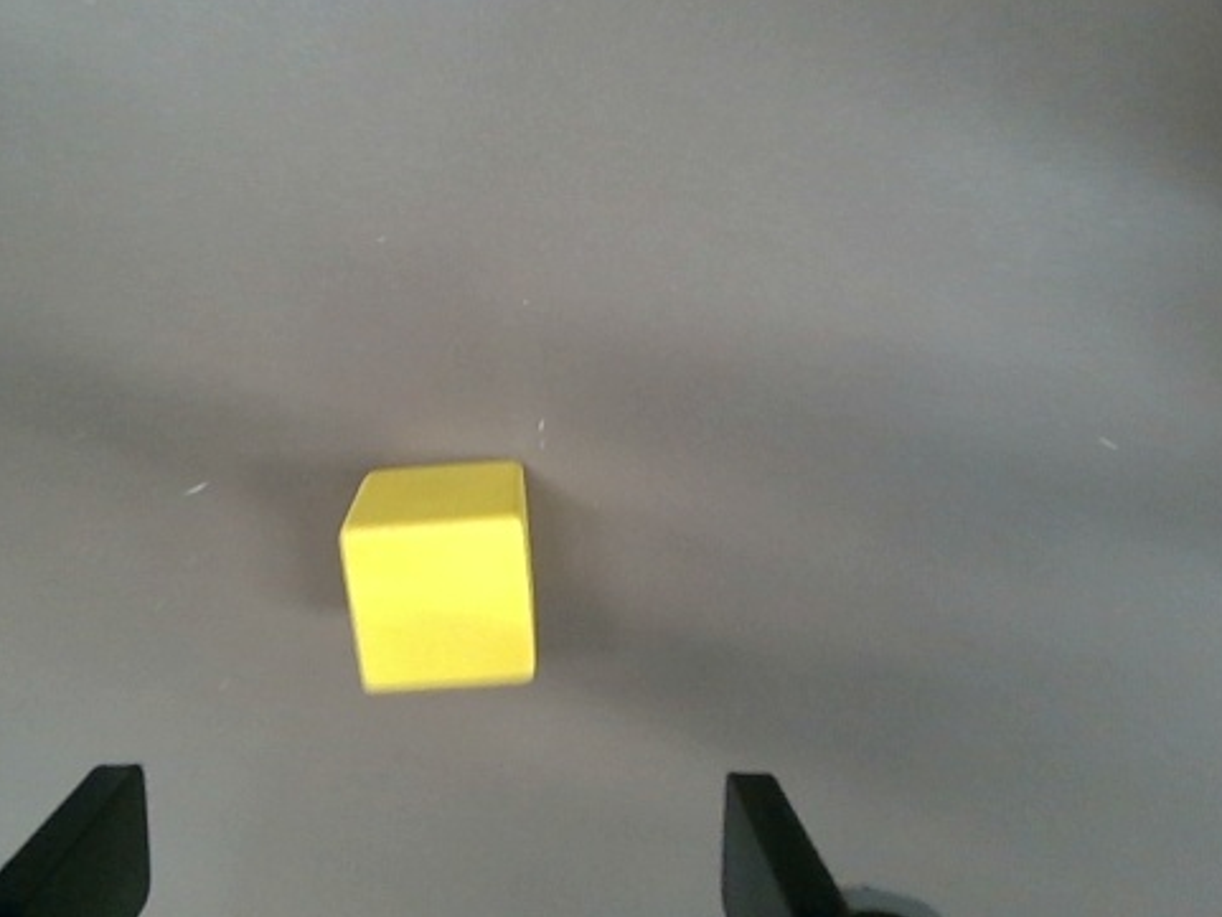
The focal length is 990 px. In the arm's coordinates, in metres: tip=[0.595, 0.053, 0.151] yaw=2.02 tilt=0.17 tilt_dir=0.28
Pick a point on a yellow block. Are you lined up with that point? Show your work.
Yellow block: pixel (438, 577)
Where the gripper would land: (475, 553)
Gap right in the image ≈ -0.010 m
Gap up in the image ≈ -0.007 m
Image right, in the arm's axes = (cos(yaw), sin(yaw)) = (cos(2.02), sin(2.02)) = (-0.434, 0.901)
Image up, in the arm's axes = (-sin(yaw), cos(yaw)) = (-0.901, -0.434)
Move = gap right · image right + gap up · image up = -0.010 · (-0.434, 0.901) + (-0.007) · (-0.901, -0.434) = (0.011, -0.006) m
New position = tip + move = (0.595, 0.053) + (0.011, -0.006) = (0.606, 0.047) m
Distance to move = √(0.011² + (-0.006)²) = 0.013 m
Lined up (within 0.02 m)? 0.013 < 0.02, so yes
